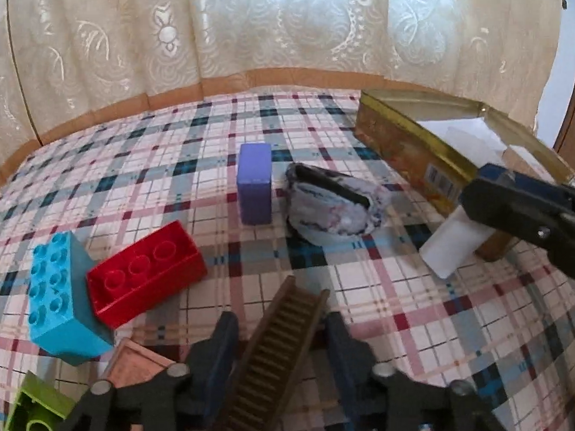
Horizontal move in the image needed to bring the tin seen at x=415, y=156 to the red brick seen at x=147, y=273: left.
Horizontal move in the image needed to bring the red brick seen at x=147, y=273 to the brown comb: right.
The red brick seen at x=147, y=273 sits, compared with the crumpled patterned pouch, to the left in the photo.
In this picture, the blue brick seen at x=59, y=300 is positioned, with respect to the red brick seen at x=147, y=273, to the left.
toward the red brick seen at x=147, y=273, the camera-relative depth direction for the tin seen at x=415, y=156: closer
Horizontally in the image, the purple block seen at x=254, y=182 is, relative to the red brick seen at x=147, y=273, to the right.
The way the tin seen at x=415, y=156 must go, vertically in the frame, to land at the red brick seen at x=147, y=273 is down.
